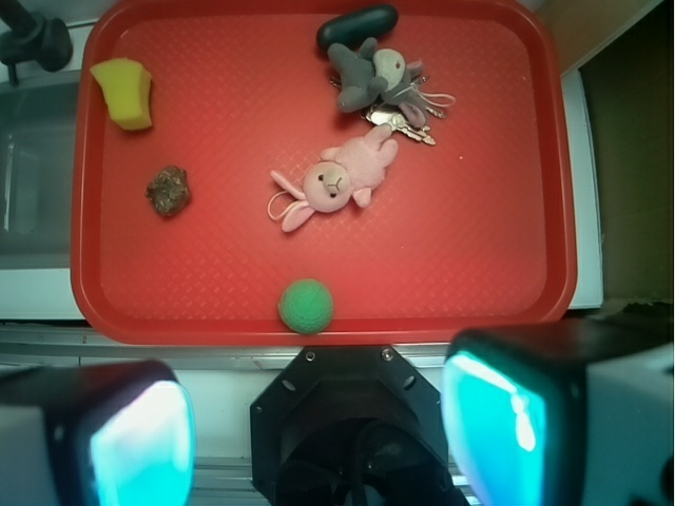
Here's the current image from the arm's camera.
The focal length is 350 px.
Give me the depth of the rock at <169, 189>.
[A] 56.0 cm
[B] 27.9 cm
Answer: [B] 27.9 cm
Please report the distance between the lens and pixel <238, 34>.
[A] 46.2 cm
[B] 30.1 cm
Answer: [B] 30.1 cm
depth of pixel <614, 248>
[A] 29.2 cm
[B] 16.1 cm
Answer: [A] 29.2 cm
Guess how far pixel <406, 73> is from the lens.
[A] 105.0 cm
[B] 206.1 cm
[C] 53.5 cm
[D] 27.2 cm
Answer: [D] 27.2 cm
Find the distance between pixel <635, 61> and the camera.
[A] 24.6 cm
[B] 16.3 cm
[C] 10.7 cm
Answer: [A] 24.6 cm
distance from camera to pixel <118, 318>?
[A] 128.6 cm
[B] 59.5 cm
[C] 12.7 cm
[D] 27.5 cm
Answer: [D] 27.5 cm
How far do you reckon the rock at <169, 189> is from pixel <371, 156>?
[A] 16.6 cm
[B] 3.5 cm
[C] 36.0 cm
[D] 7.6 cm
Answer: [A] 16.6 cm
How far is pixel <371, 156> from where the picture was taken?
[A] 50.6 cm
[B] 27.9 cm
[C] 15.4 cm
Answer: [B] 27.9 cm
